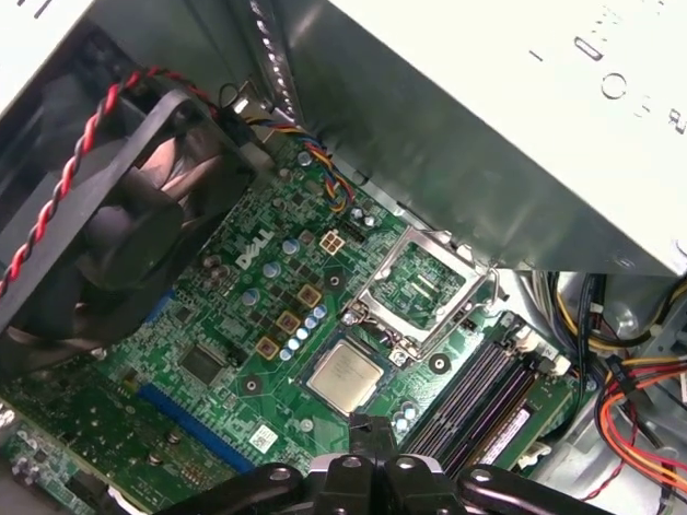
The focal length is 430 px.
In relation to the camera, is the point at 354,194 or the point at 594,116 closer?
the point at 594,116

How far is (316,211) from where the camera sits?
0.802 ft

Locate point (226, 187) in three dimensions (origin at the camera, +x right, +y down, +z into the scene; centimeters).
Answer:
(-4.9, -2.9, 18.1)

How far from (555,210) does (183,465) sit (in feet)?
0.643

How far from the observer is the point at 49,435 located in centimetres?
16.9

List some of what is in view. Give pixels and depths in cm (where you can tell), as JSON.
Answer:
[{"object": "black fan", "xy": [105, 212]}, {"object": "grey metal box", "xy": [488, 126], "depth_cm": 10.3}, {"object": "green motherboard", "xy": [231, 322], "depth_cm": 24.3}, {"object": "cpu", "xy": [348, 377], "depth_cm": 23.8}]

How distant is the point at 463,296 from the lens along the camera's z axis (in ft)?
0.739

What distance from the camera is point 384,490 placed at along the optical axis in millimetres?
104

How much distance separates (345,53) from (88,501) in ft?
0.847

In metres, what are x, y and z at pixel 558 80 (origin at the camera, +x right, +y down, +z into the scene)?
(0.051, -0.042, 0.102)

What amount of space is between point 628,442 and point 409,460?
167mm

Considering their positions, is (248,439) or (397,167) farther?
(248,439)

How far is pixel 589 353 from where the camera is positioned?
229mm

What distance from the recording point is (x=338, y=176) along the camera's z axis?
22.0 centimetres

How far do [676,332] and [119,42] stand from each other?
301 millimetres

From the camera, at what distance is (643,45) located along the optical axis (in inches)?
4.01

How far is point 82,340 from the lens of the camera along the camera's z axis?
0.512ft
